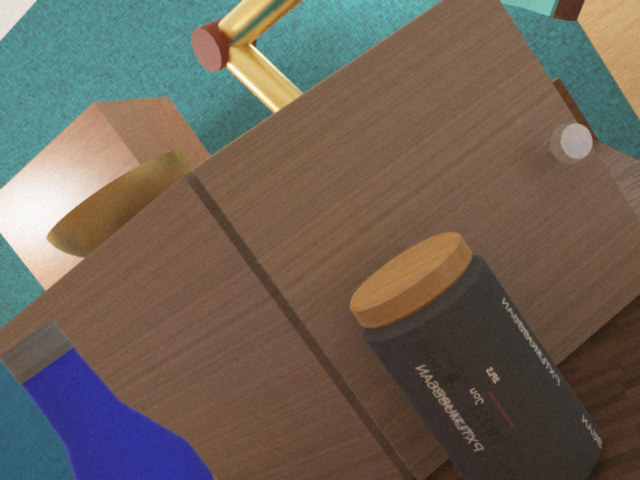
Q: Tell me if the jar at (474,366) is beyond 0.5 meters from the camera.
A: nope
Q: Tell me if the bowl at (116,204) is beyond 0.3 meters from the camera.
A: yep
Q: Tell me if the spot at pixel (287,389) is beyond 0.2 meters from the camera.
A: yep
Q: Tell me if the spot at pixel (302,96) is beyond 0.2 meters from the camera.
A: yep
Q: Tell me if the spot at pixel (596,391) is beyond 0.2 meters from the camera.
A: yep
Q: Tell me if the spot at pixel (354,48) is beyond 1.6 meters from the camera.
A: yep
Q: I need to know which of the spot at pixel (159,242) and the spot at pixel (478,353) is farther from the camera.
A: the spot at pixel (159,242)
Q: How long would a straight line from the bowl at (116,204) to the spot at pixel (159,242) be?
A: 0.124 meters
